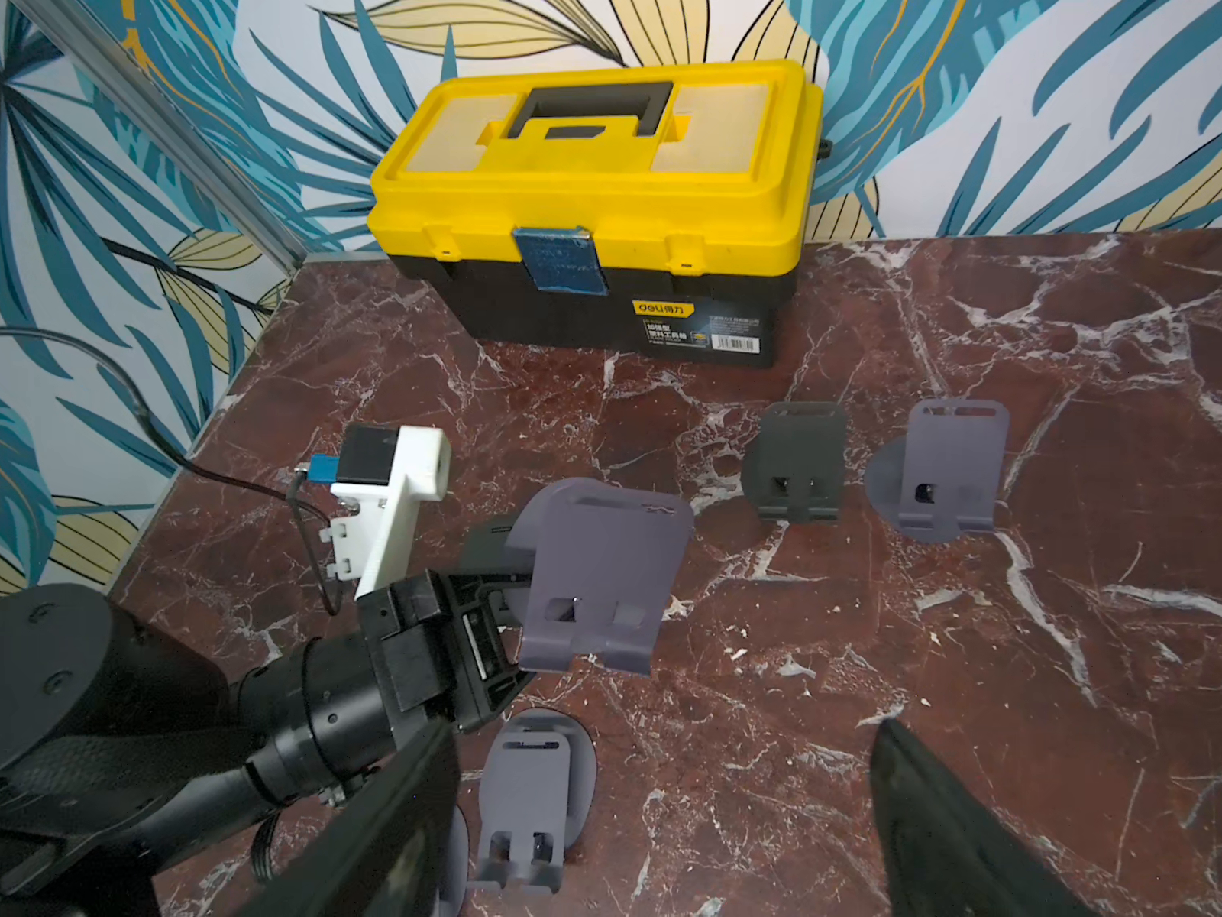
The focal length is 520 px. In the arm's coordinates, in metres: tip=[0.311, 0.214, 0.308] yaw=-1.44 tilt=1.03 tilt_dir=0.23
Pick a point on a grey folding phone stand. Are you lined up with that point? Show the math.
Grey folding phone stand: at (932, 479)
Going straight down, the gripper lands at: (737, 785)
Gap right in the picture ≈ 0.148 m
Gap up in the picture ≈ 0.165 m
Picture right, in the arm's axes = (cos(yaw), sin(yaw)) = (cos(-1.44), sin(-1.44)) = (0.130, -0.991)
Picture up, in the arm's axes = (-sin(yaw), cos(yaw)) = (0.991, 0.130)
Move = gap right × picture right + gap up × picture up = 0.148 × (0.130, -0.991) + 0.165 × (0.991, 0.130) = (0.183, -0.125) m
Goal = tip + move = (0.311, 0.214) + (0.183, -0.125) = (0.494, 0.089) m
Length of the move = √(0.183² + (-0.125)²) = 0.222 m
Lined up (within 0.02 m)? 0.222 ≥ 0.02, so no
